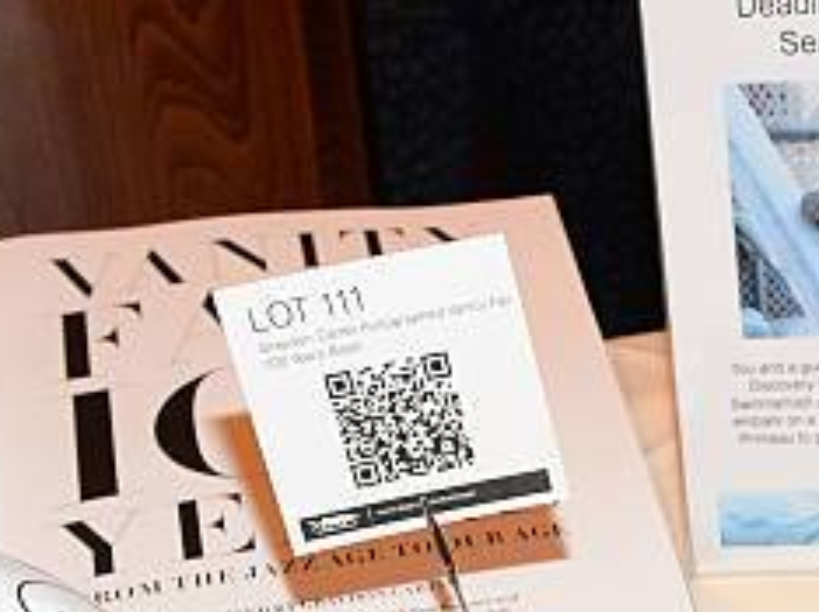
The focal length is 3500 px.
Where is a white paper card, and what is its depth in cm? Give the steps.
Location: (393, 393)
Edge pixels: (232, 358), (554, 428)
Apparent span = √((554 − 232)² + (428 − 358)²) = 330 px
Real span ≈ 10.9 cm
Depth = focal length × real span ÷ apparent span = 3500 × 10.9 ÷ 330 = 115.6 cm
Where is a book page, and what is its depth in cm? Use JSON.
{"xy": [204, 501], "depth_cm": 129.4}
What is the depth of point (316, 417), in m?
1.146
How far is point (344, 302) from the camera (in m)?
1.135
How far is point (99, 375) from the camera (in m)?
1.350
